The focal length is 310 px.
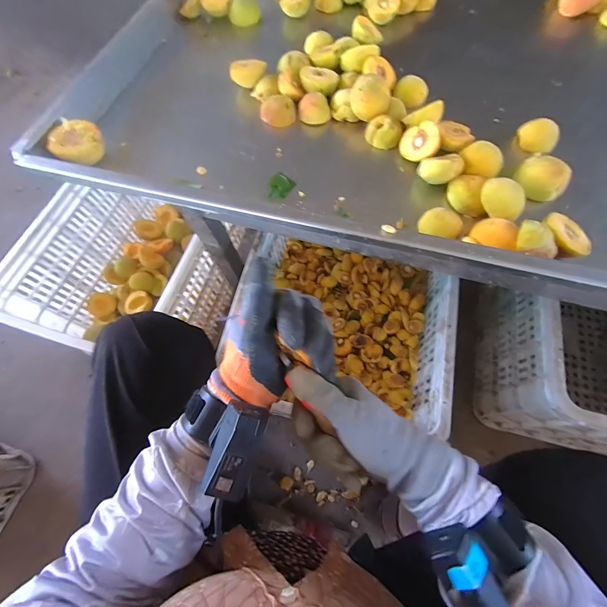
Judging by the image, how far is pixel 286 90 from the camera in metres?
0.523

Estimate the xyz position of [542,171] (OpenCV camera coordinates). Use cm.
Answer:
(31.6, -17.4, 40.6)

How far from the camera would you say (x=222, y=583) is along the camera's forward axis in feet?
0.732

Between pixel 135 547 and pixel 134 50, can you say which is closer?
pixel 135 547

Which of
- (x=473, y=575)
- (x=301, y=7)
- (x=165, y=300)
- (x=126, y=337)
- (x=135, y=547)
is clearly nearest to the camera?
(x=473, y=575)

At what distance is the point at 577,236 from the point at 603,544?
1.048ft

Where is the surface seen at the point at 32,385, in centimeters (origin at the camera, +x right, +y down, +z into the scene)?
(-72.8, 21.9, 82.2)

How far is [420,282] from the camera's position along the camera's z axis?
668 mm

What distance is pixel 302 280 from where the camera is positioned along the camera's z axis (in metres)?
0.701

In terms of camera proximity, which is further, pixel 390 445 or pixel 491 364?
pixel 491 364

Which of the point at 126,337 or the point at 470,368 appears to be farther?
the point at 470,368

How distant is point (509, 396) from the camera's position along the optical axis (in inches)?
22.05

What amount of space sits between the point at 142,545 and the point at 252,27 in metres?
0.874

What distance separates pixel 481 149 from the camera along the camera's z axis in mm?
434

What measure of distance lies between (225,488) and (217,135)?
0.518 m

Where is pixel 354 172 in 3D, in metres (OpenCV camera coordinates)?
(0.079, -0.204, 0.477)

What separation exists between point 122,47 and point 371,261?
0.630 m

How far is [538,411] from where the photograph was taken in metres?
0.504

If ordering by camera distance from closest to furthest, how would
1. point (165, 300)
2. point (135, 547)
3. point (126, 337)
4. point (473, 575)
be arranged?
point (473, 575) → point (135, 547) → point (126, 337) → point (165, 300)

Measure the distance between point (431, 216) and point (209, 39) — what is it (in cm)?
62.0

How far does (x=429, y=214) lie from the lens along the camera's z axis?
1.334 ft

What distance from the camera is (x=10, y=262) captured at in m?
0.585
